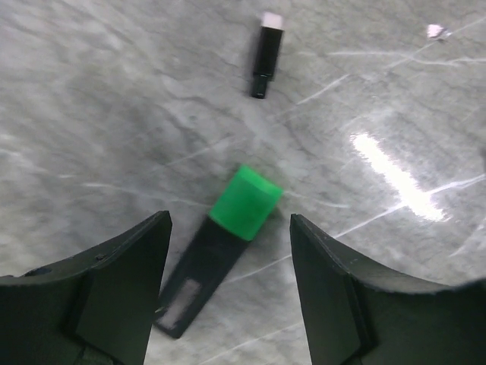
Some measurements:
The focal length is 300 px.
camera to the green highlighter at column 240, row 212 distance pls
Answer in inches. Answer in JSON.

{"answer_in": 6.0}

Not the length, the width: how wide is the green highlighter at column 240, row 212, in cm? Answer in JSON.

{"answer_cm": 2.5}

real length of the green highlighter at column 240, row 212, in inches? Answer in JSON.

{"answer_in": 4.0}

